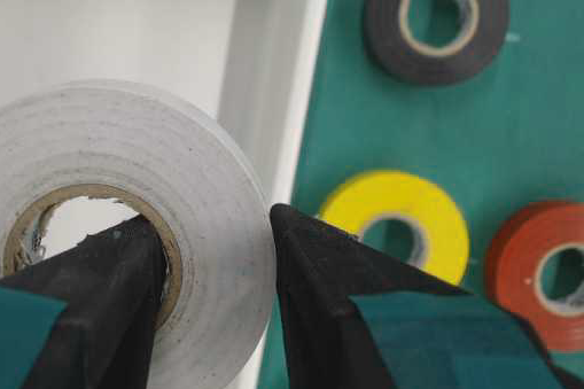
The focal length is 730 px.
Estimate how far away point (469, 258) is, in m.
0.384
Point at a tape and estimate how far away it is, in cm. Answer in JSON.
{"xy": [381, 195], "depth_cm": 36.3}
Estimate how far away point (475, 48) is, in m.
0.350
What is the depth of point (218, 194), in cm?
14.2
